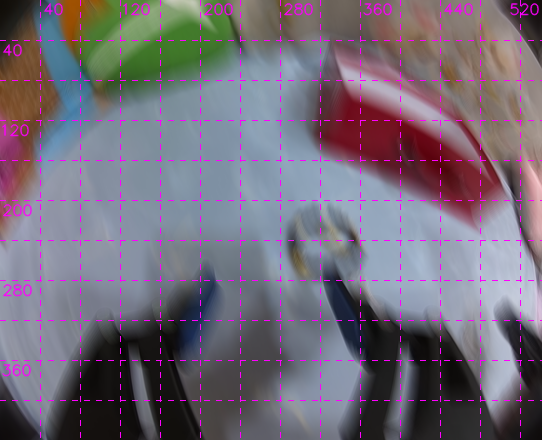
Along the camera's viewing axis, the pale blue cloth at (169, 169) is 20 cm out.
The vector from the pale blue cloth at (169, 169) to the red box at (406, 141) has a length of 26 cm.
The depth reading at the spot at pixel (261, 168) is 21 cm.
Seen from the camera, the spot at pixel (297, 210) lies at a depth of 19 cm.
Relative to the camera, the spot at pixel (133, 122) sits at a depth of 24 cm.
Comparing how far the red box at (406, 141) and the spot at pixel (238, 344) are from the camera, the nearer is the spot at pixel (238, 344).
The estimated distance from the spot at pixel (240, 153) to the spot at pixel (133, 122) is 19 cm.
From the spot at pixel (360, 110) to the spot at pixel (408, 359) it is 25 cm.
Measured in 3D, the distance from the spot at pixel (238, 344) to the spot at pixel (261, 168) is 16 cm.
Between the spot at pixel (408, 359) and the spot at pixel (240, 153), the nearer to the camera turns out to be the spot at pixel (408, 359).
